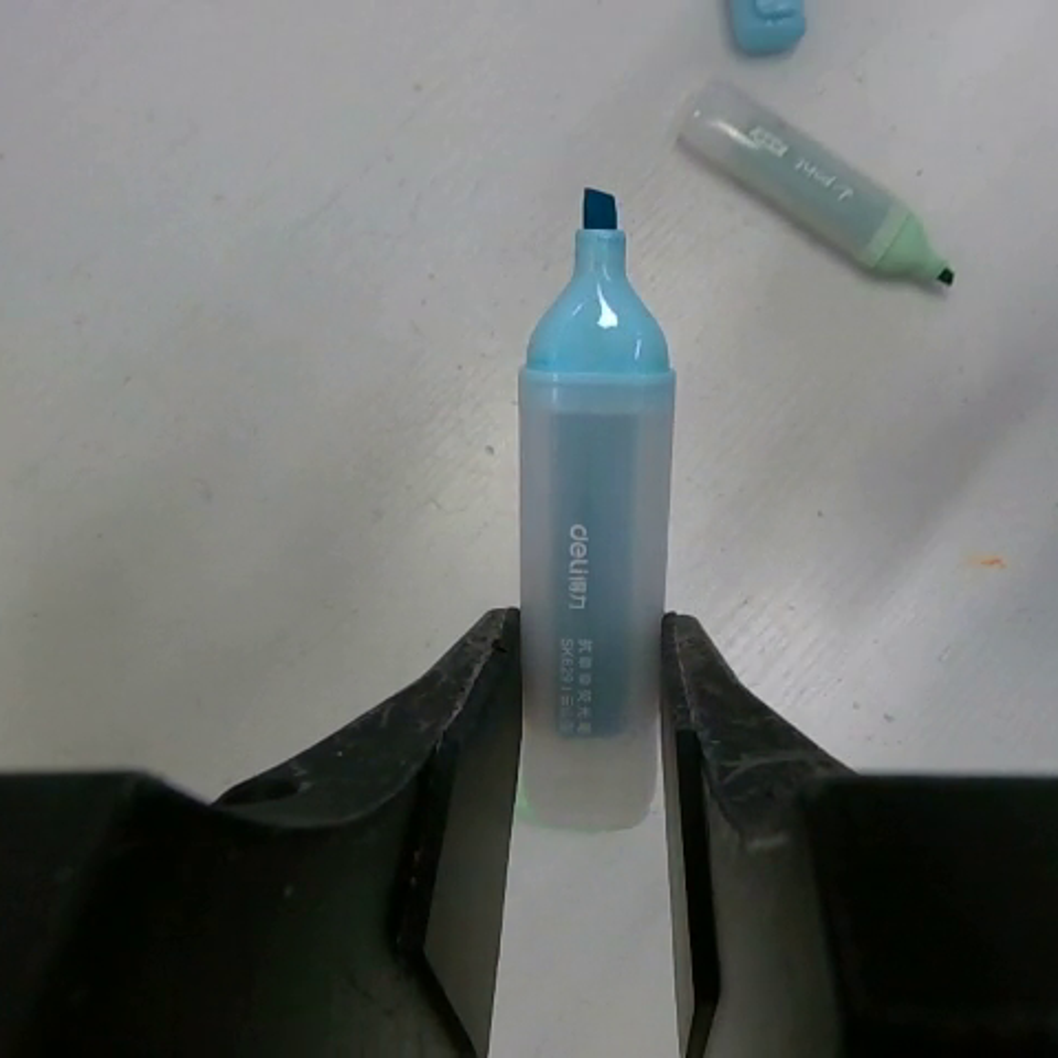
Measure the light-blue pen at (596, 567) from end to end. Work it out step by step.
True size ≈ 10.2 cm
Edge pixels: (596, 192), (596, 827)
Apparent size = 827 - 192 = 635 px
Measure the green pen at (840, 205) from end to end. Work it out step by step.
True size ≈ 10.4 cm
Edge pixels: (691, 103), (951, 281)
Apparent size = √((951 - 691)² + (281 - 103)²) = 315 px
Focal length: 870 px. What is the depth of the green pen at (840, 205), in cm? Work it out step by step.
Depth = focal length × true size / apparent size = 870 × 10.4 / 315 = 28.7 cm
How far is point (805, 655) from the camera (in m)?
0.29
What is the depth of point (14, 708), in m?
0.26
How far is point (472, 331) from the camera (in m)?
0.28
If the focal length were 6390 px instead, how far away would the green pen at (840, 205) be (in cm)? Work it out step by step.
Depth = focal length × true size / apparent size = 6390 × 10.4 / 315 = 211.0 cm
